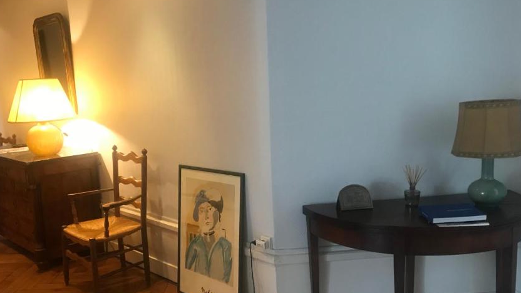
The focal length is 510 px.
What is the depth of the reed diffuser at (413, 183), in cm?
239.6
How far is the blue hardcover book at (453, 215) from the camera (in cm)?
213.4
